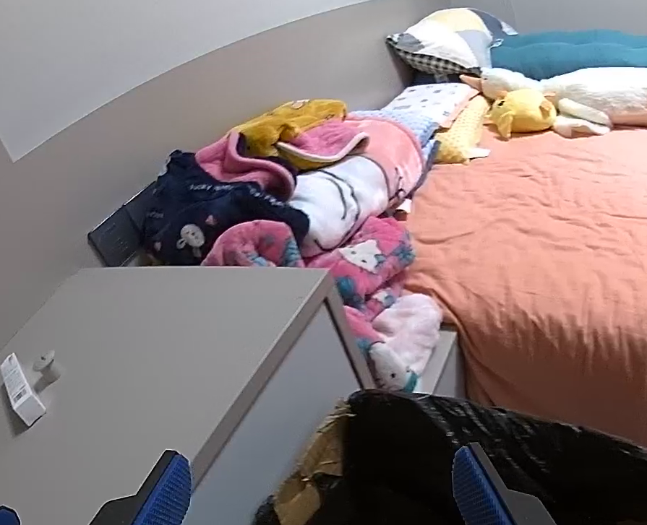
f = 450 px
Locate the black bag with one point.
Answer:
(537, 434)
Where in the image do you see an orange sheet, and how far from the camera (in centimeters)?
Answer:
(645, 290), 59 cm
